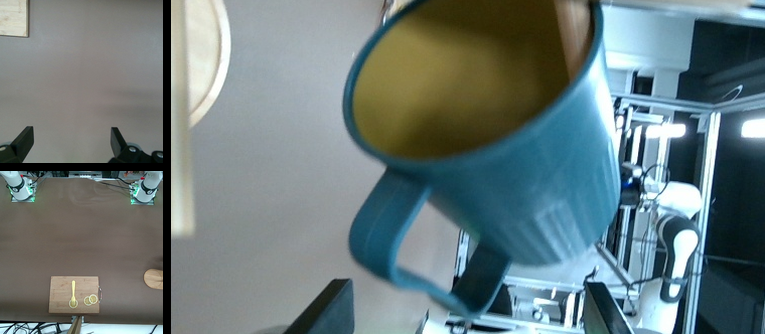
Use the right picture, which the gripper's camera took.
gripper tip distance to the thin peg @ (575,35) = 111 mm
